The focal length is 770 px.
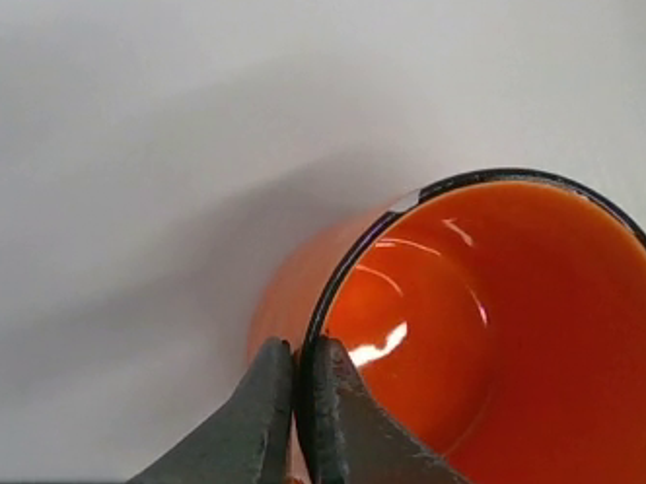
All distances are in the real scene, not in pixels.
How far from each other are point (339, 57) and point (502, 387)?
0.109 metres

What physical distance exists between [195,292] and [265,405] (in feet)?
0.392

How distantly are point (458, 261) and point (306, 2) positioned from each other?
0.090 metres

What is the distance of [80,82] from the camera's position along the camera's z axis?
21.4 cm

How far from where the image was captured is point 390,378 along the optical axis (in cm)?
21.7

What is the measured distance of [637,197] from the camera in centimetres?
25.9

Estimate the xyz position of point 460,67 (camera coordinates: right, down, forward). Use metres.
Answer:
(0.044, -0.056, 0.245)

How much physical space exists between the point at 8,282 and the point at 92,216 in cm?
2.9

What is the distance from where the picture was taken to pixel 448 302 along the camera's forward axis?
21.8 centimetres

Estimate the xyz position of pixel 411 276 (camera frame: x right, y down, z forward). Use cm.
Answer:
(2.5, 1.0, 21.8)

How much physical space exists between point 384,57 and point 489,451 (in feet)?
0.398

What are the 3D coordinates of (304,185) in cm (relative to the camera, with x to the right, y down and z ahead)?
(-0.6, -1.7, 22.9)

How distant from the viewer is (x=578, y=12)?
25.7cm

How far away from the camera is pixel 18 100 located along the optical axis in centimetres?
20.9

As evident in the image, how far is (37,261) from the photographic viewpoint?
8.21 inches

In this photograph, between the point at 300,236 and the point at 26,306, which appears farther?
the point at 300,236

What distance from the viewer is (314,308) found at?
0.462 feet

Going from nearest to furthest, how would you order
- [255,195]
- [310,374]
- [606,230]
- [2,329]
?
[310,374], [606,230], [2,329], [255,195]

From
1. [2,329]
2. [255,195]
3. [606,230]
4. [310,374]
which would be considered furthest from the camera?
[255,195]

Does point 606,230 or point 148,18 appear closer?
point 606,230

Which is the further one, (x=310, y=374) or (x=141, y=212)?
(x=141, y=212)

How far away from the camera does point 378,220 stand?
147 millimetres

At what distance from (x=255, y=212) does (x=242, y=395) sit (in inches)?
4.72
